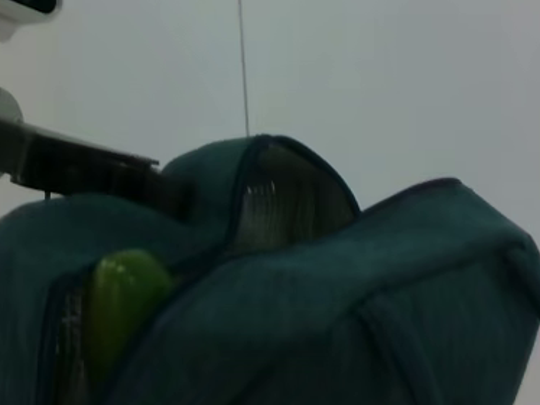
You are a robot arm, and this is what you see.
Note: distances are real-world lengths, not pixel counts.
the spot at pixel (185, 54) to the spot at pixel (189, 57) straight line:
0.4 inches
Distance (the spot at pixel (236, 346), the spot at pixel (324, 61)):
20.1 inches
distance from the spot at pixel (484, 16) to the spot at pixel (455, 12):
1.0 inches
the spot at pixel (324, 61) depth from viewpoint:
30.3 inches
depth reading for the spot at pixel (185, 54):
36.5 inches
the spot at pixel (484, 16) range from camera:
25.4 inches
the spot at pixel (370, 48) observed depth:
28.7 inches
